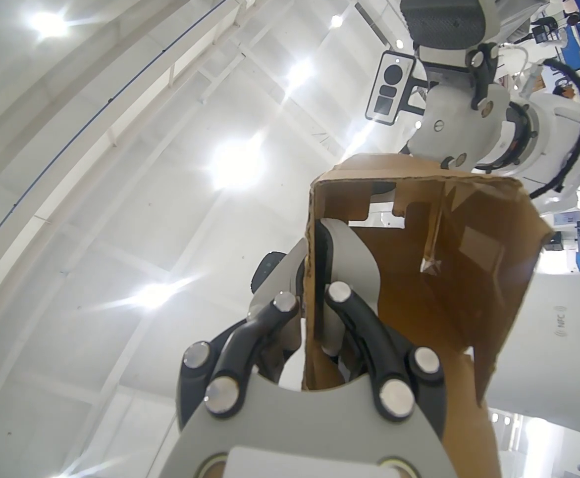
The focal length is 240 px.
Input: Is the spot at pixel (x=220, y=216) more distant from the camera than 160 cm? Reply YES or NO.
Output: YES.
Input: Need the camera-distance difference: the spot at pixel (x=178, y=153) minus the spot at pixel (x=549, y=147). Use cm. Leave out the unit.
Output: 352
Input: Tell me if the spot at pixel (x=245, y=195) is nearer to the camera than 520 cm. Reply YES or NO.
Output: YES.
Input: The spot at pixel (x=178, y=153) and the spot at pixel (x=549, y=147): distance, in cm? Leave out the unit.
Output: 421
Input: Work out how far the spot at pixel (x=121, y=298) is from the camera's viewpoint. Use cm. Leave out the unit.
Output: 352
